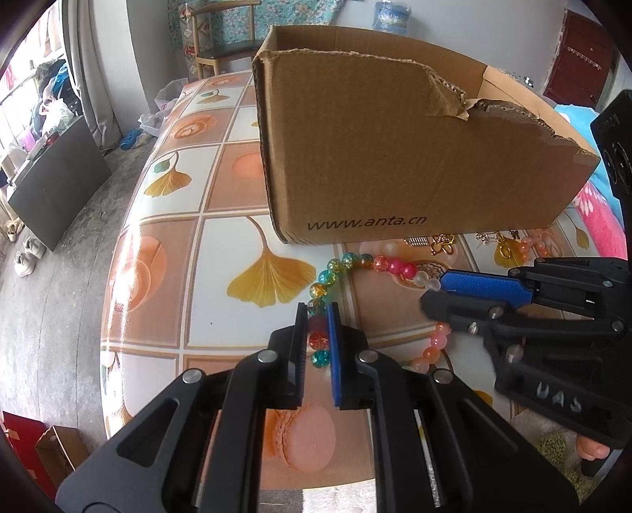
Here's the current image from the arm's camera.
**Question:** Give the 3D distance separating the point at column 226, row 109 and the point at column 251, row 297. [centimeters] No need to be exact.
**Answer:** About 26 cm apart.

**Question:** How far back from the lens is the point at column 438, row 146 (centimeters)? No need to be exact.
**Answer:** Roughly 9 cm from the viewpoint.

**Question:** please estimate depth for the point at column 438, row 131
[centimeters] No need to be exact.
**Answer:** The point at column 438, row 131 sits about 9 cm away.

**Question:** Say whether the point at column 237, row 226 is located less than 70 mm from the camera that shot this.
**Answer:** No.

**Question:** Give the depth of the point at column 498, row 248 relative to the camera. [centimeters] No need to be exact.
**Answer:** About 16 cm from the camera.

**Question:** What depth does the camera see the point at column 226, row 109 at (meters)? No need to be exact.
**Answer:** I'd say 0.27 m.

